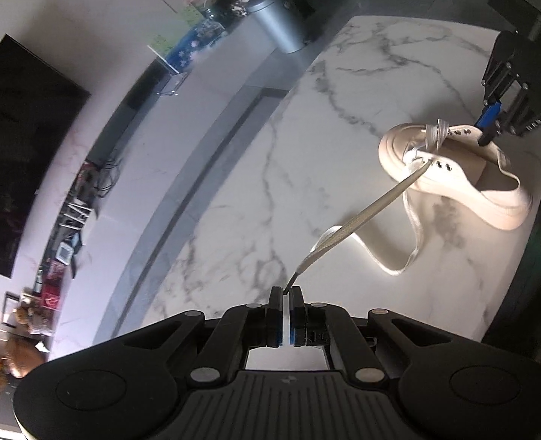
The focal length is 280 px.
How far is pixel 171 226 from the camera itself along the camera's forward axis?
137.8cm

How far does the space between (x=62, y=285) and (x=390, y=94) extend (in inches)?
76.01

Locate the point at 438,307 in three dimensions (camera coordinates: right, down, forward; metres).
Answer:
(0.215, 0.112, 0.301)

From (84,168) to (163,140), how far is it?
1.725ft

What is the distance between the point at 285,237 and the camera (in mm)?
477

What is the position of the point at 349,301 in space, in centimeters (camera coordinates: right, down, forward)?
(11.1, 11.6, 37.4)

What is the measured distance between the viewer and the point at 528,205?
8.95 inches

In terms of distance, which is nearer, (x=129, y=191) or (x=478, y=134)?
(x=478, y=134)

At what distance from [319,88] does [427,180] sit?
0.366 meters

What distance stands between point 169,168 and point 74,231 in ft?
2.350

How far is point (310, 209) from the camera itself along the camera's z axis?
470 mm

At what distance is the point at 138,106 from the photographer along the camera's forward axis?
1451 mm

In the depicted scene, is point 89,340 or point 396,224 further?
point 89,340

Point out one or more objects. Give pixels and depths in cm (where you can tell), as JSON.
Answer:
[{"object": "dark screen", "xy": [19, 145]}, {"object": "silver bin", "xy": [278, 21], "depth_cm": 123.2}, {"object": "white marble table", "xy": [267, 157], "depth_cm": 58.1}, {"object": "cream shoe", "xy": [466, 186], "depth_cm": 26.5}]

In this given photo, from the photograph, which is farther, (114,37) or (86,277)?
(86,277)

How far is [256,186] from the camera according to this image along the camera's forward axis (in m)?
0.562

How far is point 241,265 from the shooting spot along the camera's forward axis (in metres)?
0.508

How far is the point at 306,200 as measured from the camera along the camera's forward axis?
0.481 meters
